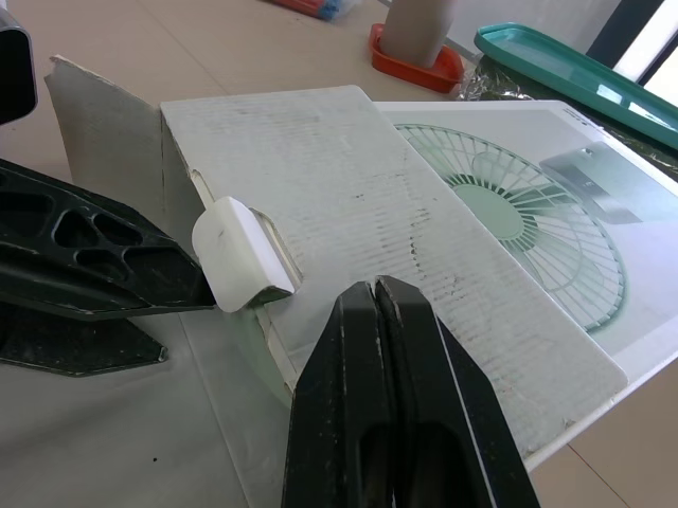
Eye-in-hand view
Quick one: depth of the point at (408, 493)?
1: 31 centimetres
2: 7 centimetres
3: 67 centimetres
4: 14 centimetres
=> 2
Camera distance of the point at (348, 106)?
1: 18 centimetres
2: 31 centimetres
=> 1
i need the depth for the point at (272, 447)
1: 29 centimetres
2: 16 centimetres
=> 2
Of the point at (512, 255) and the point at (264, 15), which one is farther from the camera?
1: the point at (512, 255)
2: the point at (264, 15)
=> 2
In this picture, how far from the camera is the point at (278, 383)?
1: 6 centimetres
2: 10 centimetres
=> 2
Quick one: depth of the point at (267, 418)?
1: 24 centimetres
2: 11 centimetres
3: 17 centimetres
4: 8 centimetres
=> 3
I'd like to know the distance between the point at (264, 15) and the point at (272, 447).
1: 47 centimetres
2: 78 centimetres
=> 1
